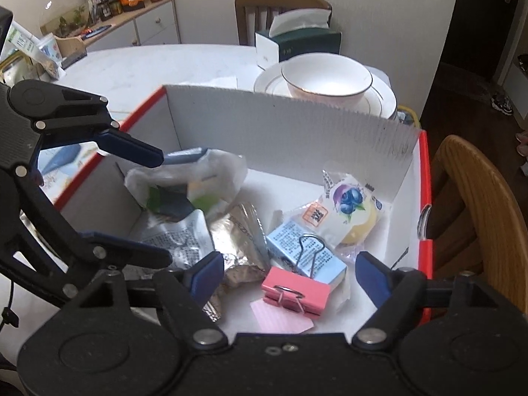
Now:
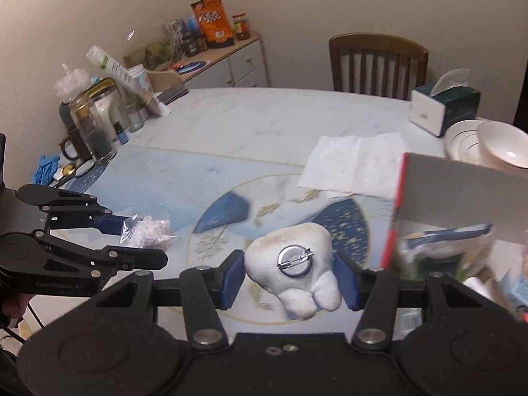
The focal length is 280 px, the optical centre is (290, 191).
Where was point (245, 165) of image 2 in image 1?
hidden
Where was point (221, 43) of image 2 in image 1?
[134, 6]
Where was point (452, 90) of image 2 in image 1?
[300, 30]
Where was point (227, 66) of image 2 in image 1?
[133, 28]
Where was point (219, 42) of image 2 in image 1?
[131, 5]
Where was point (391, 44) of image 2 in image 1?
[295, 0]
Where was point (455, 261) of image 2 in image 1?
[183, 190]
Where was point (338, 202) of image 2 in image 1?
hidden
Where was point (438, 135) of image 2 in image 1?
hidden
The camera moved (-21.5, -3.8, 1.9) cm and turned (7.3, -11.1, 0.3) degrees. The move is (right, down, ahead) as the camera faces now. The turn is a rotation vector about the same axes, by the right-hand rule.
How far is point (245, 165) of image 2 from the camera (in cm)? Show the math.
Same point in image 1: hidden, so can't triangulate
Estimated depth ≈ 49.1 cm
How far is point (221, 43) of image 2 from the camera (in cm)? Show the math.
Same point in image 1: (134, 6)
Lens distortion: too large to triangulate
Estimated depth ≈ 112.3 cm
